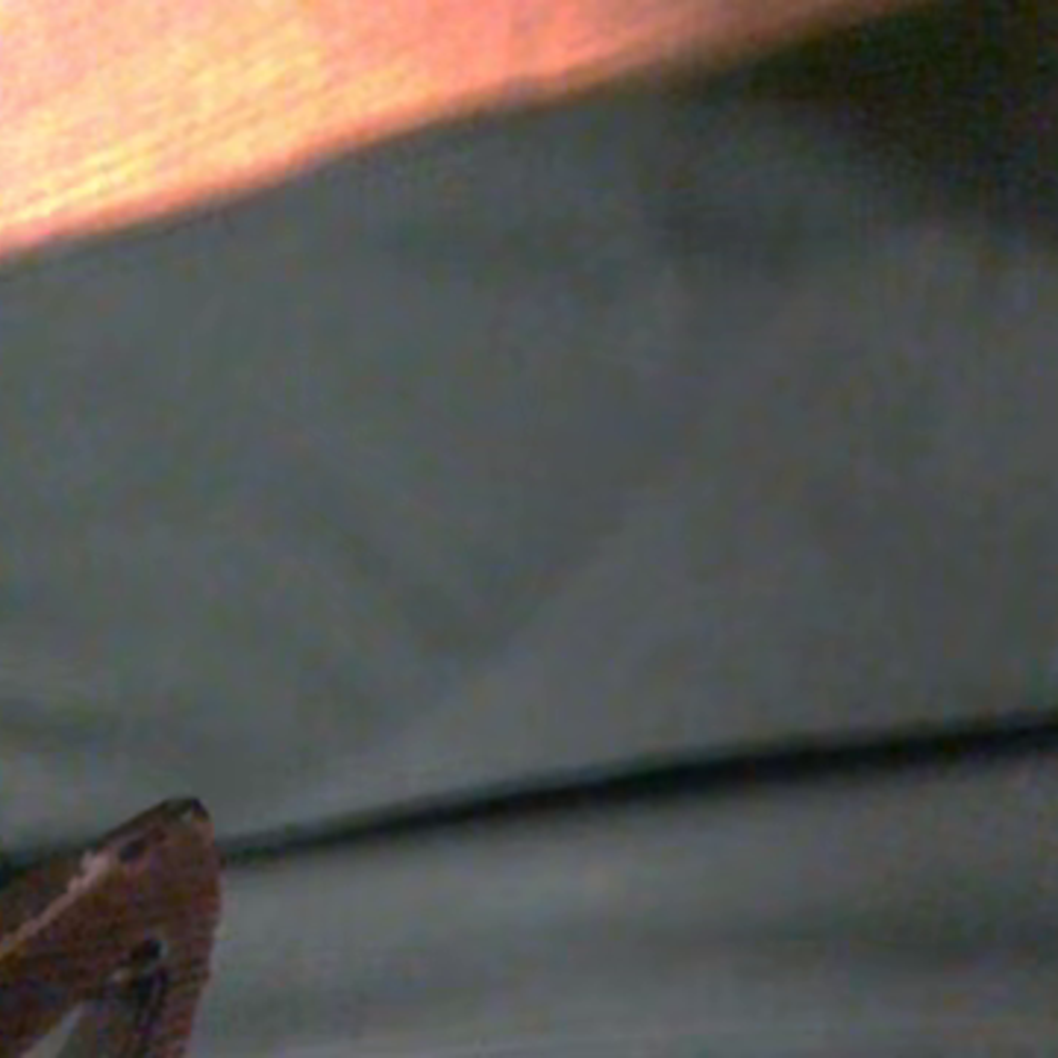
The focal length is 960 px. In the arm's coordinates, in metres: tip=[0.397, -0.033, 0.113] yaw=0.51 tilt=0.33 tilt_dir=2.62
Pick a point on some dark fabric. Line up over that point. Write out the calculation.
Dark fabric: pixel (715, 415)
Going straight down, the gripper lands at: (752, 602)
Offset right in the picture ~ -0.009 m
Offset up in the picture ~ 0.042 m
Picture right, in the arm's axes = (cos(yaw), sin(yaw)) = (cos(0.51), sin(0.51)) = (0.873, 0.488)
Picture up, in the arm's axes = (-sin(yaw), cos(yaw)) = (-0.488, 0.873)
Move = offset right * picture right + offset up * picture up = -0.009 * (0.873, 0.488) + 0.042 * (-0.488, 0.873) = (-0.028, 0.032) m
Goal = tip + move = (0.397, -0.033) + (-0.028, 0.032) = (0.369, -0.001) m
Distance to move = sqrt((-0.028)**2 + 0.032**2) = 0.043 m
Lined up before moving (within 0.02 m)? 0.043 >= 0.02, so no
